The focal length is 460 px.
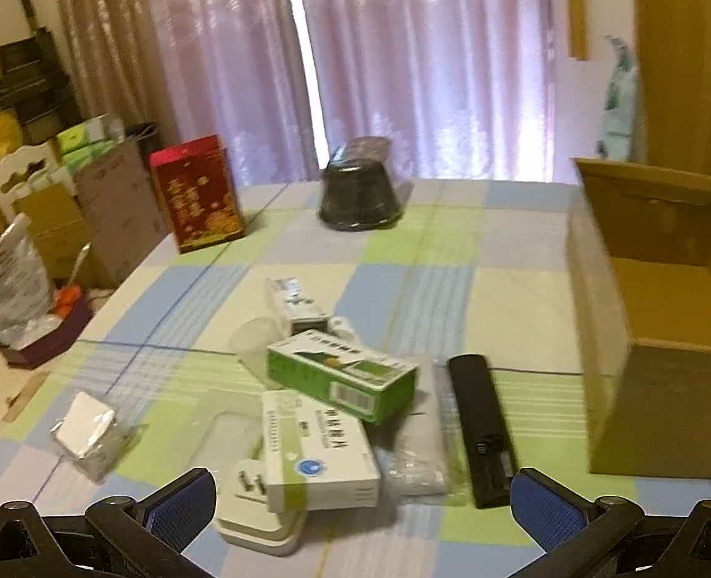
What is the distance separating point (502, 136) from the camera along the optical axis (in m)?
1.489

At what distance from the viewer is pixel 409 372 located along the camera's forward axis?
34.9cm

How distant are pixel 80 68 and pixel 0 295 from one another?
1221 millimetres

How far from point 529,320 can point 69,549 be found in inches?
17.77

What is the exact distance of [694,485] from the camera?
0.861 feet

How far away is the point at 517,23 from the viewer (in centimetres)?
124.5

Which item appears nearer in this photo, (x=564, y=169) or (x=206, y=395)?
(x=206, y=395)

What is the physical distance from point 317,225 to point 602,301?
45.9 centimetres

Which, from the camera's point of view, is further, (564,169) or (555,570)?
(564,169)

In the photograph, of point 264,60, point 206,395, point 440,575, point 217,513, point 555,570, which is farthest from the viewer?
point 264,60

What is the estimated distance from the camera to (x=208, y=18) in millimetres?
1420

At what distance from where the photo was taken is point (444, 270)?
550 mm

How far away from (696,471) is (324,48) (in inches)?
62.18

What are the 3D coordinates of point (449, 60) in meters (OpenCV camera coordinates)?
(0.304, -0.769, 1.394)

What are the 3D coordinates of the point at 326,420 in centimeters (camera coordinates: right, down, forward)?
(-2.1, 9.6, 33.0)

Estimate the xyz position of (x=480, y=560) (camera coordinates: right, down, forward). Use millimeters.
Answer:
(82, 173, 257)

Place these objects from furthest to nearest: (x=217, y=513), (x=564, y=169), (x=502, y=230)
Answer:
(x=564, y=169) → (x=502, y=230) → (x=217, y=513)

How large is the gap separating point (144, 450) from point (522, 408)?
0.337 m

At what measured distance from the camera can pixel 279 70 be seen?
59.48 inches

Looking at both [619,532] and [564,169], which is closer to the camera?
[619,532]

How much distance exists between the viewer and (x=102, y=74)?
1.657 m

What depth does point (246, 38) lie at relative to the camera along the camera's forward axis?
57.29 inches

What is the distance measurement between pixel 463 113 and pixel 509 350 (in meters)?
1.276
